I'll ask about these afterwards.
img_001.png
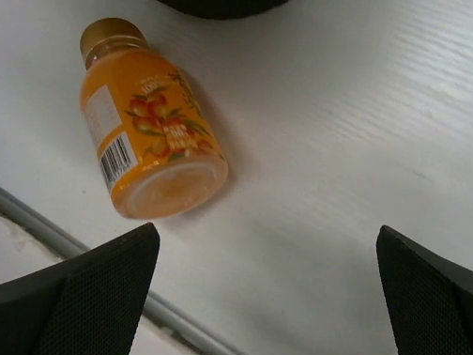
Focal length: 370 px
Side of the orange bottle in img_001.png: left.
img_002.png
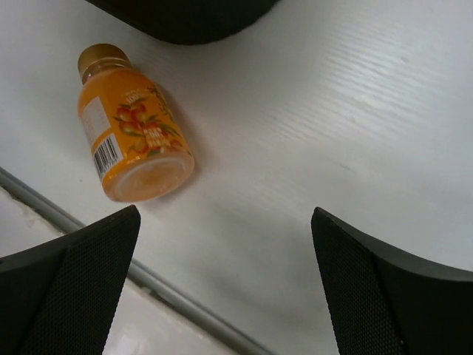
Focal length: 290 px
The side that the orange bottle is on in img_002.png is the left.
